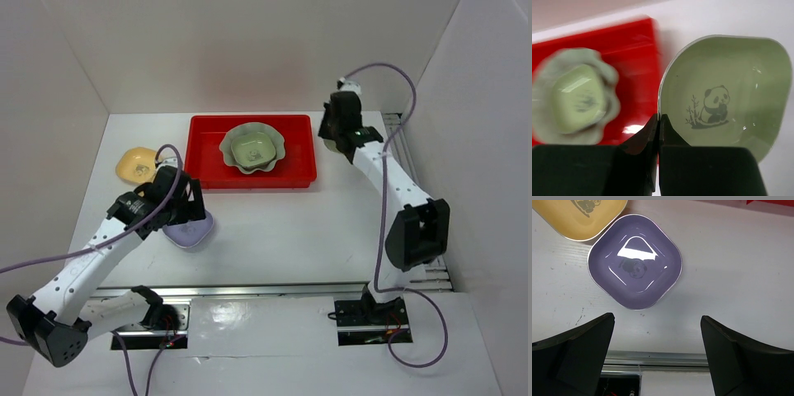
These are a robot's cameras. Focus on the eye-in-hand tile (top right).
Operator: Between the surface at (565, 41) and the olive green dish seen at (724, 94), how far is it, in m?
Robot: 0.361 m
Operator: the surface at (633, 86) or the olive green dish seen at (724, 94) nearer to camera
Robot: the olive green dish seen at (724, 94)
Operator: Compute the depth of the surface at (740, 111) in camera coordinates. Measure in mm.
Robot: 213 mm
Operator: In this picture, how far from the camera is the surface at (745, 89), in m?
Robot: 0.208 m
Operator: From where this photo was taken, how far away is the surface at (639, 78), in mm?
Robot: 398 mm
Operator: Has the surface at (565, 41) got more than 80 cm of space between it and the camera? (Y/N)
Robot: N
